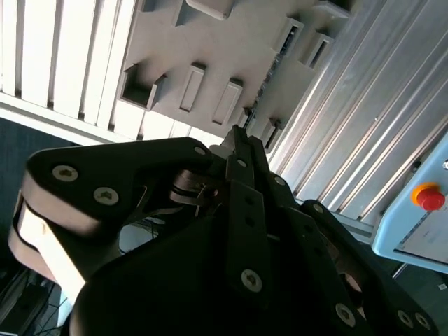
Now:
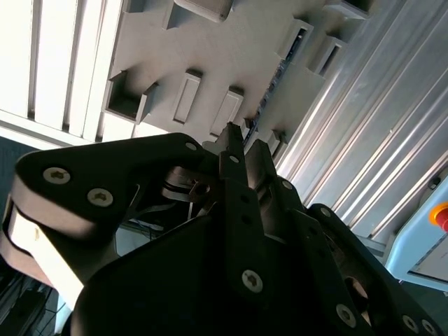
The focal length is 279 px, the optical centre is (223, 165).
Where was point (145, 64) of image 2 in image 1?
[154, 58]
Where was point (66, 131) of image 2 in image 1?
[82, 119]
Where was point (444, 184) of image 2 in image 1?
[424, 166]
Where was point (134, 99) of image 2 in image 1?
[144, 90]
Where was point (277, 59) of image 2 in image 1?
[272, 53]
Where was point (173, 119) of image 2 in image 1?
[180, 107]
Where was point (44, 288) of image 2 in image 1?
[47, 283]
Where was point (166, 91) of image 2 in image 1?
[174, 82]
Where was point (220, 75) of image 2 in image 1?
[222, 68]
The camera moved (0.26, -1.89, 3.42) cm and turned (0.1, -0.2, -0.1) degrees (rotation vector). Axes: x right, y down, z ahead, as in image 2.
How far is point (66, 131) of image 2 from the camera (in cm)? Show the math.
In image 1: (82, 119)
Lens distortion: small
Corrected for the turn = (82, 119) rotated by (-0.1, 0.2, 0.1) degrees = (83, 119)
Shift in x = 83 - 66 = 17 px
Pixels from centre = 83 - 223 = -140 px
Depth = (focal length * move right - pixels from centre * move ahead) / shift = (279 * 0.26 - (-140) * 3.42) / 17 = (72.54 - (-478.8)) / 17 = 551.34 / 17 = 32.4 cm
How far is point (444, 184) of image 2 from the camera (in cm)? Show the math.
In image 1: (424, 166)
Lens distortion: small
Corrected for the turn = (424, 166) rotated by (-0.1, 0.2, 0.1) degrees = (425, 167)
Shift in x = 425 - 444 = -19 px
Pixels from centre = 425 - 223 = 202 px
Depth = (focal length * move right - pixels from centre * move ahead) / shift = (279 * 0.26 - 202 * 3.42) / (-19) = (72.54 - 690.84) / (-19) = -618.3 / (-19) = 32.5 cm
